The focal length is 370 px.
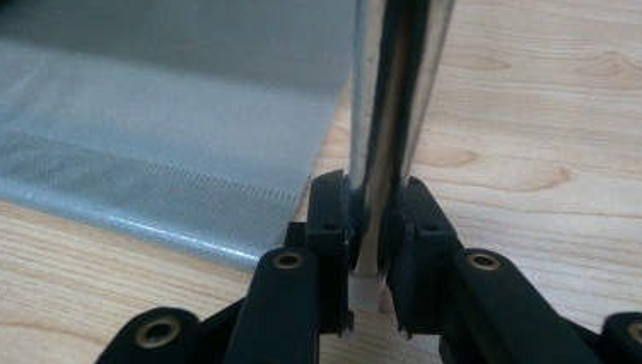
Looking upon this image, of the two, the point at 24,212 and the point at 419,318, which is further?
the point at 24,212

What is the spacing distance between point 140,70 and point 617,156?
207 mm

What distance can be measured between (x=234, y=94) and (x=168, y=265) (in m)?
0.079

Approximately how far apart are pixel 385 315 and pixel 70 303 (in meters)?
0.098

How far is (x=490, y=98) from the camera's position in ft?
0.529

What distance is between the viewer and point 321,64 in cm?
17.4

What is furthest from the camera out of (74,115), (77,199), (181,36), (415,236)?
(181,36)

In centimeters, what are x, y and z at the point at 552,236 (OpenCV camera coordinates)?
(7.8, 1.8, 12.3)

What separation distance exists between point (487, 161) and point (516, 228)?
0.029 metres

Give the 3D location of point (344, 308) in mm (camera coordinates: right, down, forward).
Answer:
(5, 27, 77)

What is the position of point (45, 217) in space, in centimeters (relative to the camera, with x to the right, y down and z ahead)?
(-10.0, 1.3, 13.6)

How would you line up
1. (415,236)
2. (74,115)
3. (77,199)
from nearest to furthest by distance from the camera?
(415,236) < (77,199) < (74,115)

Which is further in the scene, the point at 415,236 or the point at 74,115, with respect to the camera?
the point at 74,115

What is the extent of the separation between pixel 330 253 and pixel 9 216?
13.2 cm

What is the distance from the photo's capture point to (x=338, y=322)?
0.078 meters

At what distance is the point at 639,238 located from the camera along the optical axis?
0.398ft

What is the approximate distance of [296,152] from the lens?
14.4 cm

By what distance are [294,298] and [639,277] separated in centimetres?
11.8

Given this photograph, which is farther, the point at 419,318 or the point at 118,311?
the point at 118,311

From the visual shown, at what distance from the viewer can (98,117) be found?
0.159m

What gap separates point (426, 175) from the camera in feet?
0.458

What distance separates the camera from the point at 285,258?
0.239 ft

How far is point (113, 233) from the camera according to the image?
13.1 centimetres
